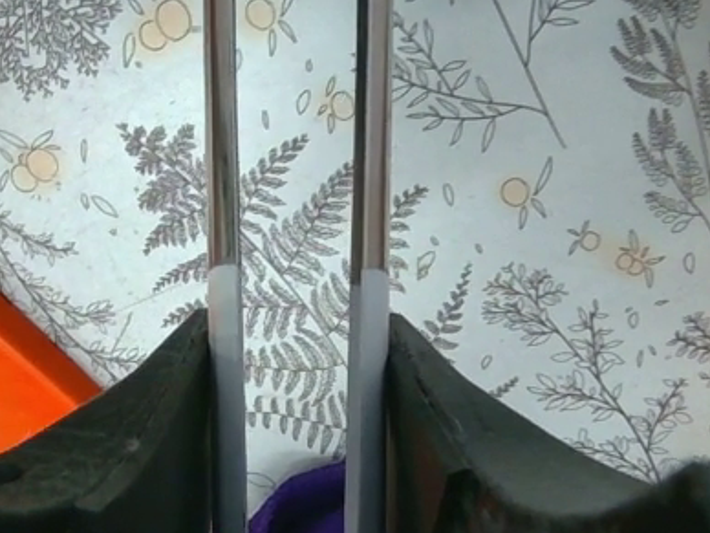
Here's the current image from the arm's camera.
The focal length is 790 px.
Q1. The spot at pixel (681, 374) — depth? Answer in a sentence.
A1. The depth is 25.7 cm.

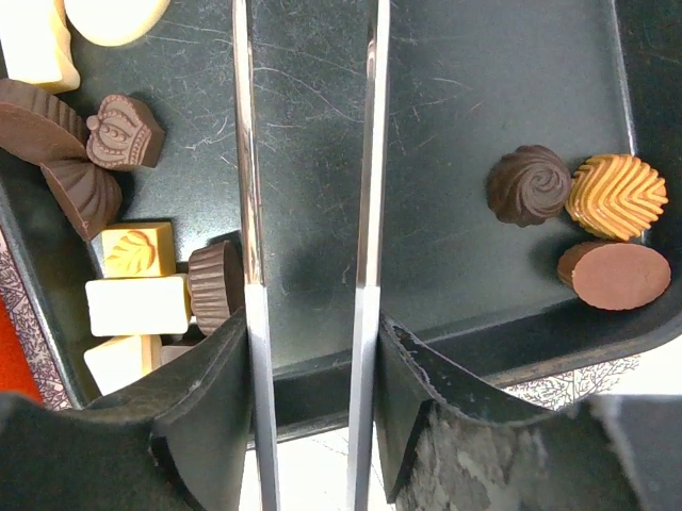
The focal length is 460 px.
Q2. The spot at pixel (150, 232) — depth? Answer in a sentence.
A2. The depth is 16.2 cm.

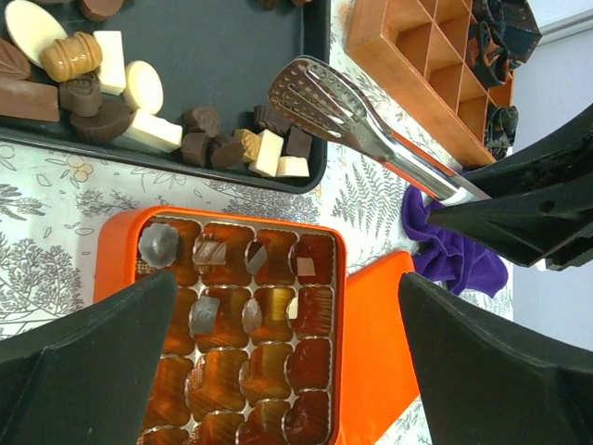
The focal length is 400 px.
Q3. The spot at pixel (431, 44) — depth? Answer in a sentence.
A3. The depth is 51.6 cm.

